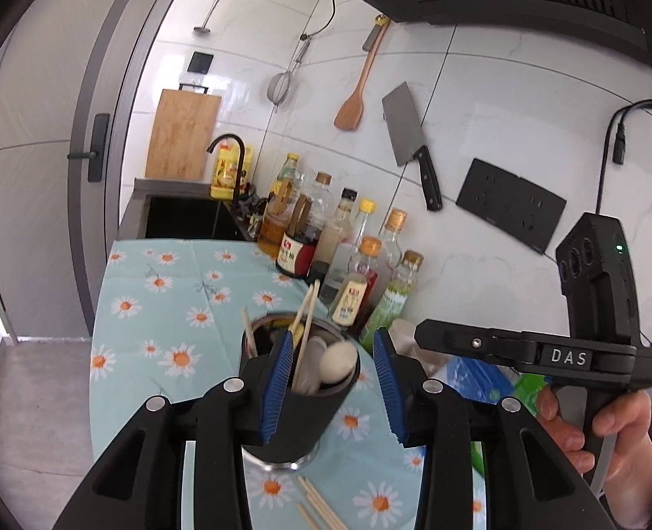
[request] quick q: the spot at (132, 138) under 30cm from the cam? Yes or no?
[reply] No
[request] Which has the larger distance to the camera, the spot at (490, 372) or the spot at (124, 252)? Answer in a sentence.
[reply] Looking at the spot at (490, 372) and the spot at (124, 252), the one further back is the spot at (124, 252).
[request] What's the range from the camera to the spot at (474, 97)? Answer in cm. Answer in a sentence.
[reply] Measured from the camera, the spot at (474, 97) is 35.0cm away.
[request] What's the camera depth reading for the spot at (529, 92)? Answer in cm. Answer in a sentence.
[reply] Along the camera's viewing axis, the spot at (529, 92) is 26.6cm out.
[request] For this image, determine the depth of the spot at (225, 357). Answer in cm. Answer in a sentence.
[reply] Looking through the camera, the spot at (225, 357) is about 37.5cm away.
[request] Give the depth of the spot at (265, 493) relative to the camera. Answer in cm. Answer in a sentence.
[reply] The distance between the lens and the spot at (265, 493) is 20.9cm.
